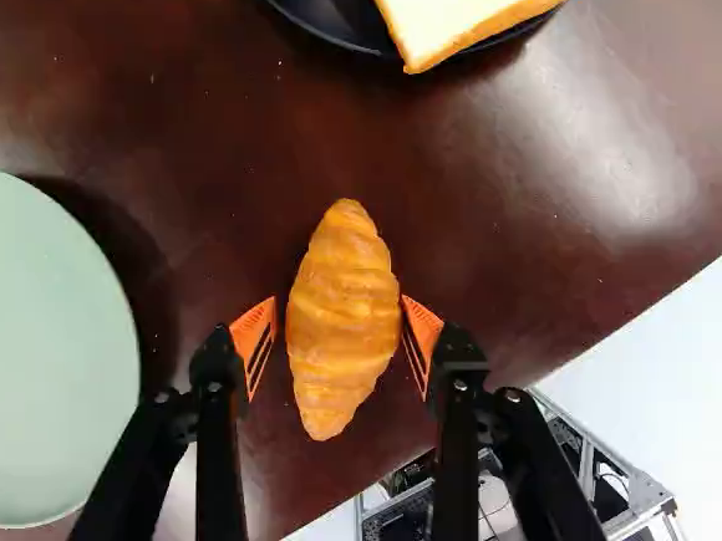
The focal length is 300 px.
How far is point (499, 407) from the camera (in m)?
0.12
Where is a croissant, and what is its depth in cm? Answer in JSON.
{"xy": [344, 314], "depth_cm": 15.3}
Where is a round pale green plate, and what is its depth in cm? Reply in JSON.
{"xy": [31, 345], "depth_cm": 20.2}
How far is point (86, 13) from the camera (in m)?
0.19
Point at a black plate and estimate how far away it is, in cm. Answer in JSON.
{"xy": [328, 0], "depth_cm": 18.0}
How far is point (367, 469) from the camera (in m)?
0.20
